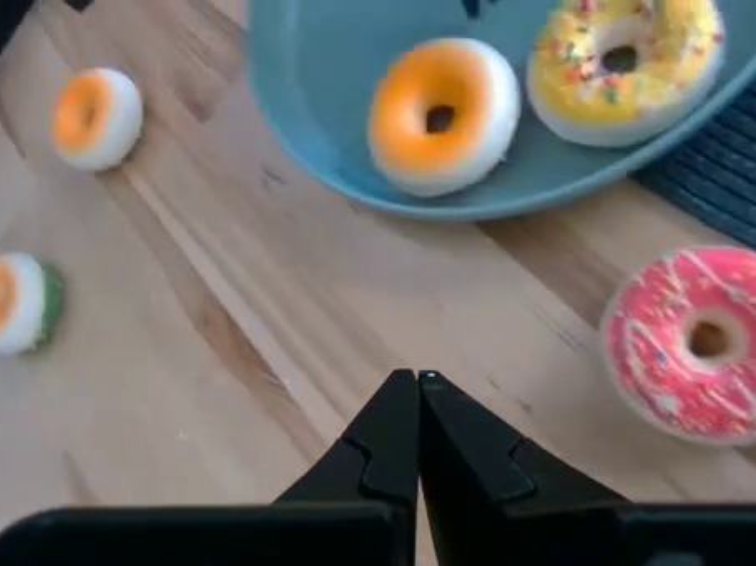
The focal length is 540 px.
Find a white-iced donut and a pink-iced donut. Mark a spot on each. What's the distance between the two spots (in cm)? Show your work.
White-iced donut: pixel (100, 100), depth: about 24.3 cm
Pink-iced donut: pixel (713, 327), depth: about 12.9 cm
Difference in the image plane: about 22.7 cm
Depth difference = 24.3 - 12.9 = 11.4 cm
Straight-line distance = sqrt(difference in the image plane^2 + depth difference^2) = sqrt(22.7^2 + 11.4^2) = 25.4 cm
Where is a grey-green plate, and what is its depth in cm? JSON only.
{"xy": [329, 42], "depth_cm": 21.1}
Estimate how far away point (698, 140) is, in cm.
14.8
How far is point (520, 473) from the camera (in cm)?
6.4
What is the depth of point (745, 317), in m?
0.125
